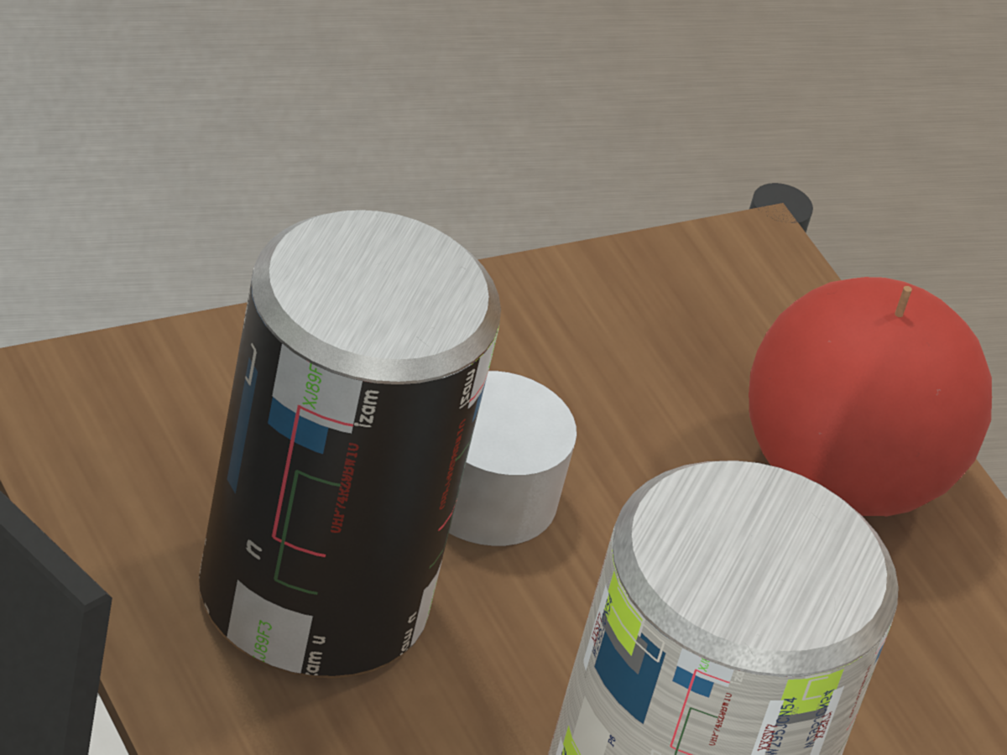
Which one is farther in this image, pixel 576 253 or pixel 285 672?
pixel 576 253

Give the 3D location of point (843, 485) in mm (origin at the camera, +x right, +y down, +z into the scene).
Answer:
(100, 32, 1014)

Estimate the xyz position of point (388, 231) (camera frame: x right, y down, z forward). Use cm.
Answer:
(-3.0, -3.9, 91.5)

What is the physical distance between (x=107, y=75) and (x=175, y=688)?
1.87 m

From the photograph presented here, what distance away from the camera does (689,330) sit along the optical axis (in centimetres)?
109.6

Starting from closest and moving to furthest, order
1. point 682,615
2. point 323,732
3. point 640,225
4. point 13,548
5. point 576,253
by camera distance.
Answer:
point 13,548, point 682,615, point 323,732, point 576,253, point 640,225

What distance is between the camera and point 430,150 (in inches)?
109.31

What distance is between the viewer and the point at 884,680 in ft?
3.28

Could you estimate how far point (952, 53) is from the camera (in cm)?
300.6

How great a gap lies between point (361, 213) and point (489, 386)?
4.44 inches

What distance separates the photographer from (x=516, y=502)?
1.00 meters

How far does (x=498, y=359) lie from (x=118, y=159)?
1663mm

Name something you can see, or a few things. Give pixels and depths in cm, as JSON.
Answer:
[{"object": "cap", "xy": [513, 462], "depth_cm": 99.4}]

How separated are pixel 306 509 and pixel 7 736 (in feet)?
0.47

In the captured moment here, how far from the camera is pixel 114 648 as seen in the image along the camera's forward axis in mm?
954

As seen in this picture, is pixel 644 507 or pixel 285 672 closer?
pixel 644 507

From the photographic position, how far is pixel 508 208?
274.1 centimetres

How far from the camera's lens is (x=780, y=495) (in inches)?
34.87
